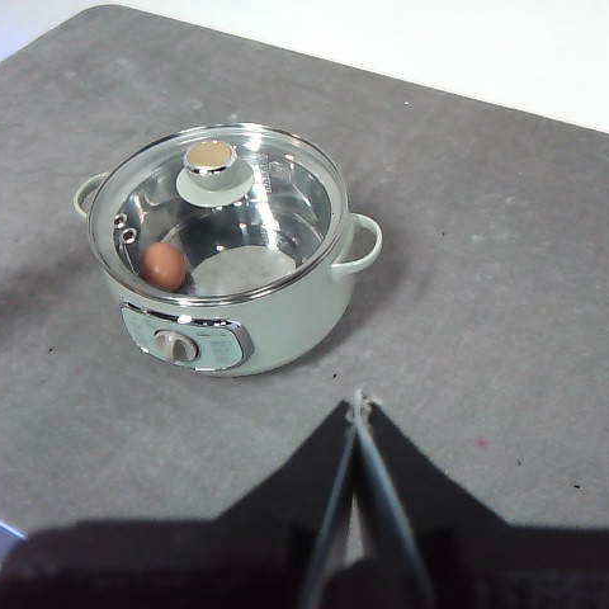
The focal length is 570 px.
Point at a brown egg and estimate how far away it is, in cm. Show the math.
Position in the image: (163, 264)
Edges: (144, 264), (187, 269)
Apparent span = √((187 − 144)² + (269 − 264)²) = 43 px
Real span ≈ 4.5 cm
Depth = focal length × real span / apparent span = 570 × 4.5 / 43 = 59.7 cm
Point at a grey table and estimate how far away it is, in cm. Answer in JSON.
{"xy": [555, 279], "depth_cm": 64.9}
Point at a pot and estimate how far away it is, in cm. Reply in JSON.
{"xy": [232, 324], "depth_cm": 48.4}
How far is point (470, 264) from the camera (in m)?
0.663
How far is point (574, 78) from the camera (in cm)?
77.8
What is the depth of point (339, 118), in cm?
82.2
